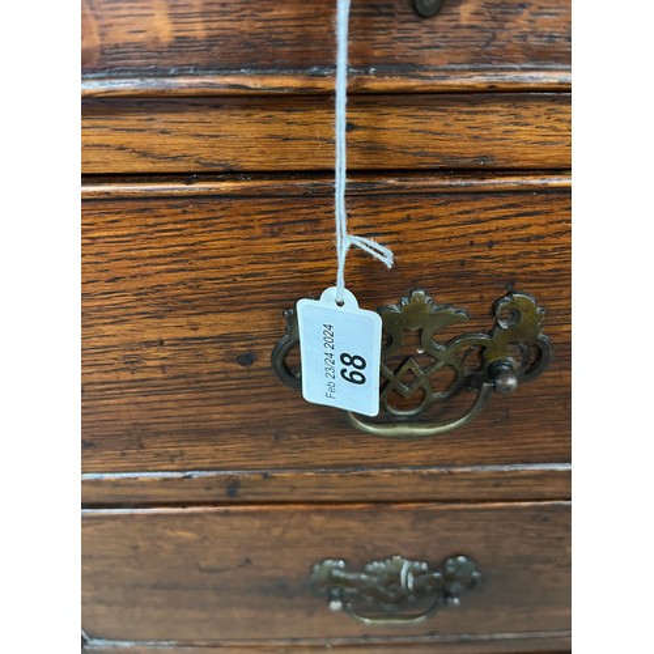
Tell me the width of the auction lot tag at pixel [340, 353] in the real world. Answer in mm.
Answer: Approx. 36 mm
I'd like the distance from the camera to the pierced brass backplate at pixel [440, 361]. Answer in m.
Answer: Approx. 0.494 m
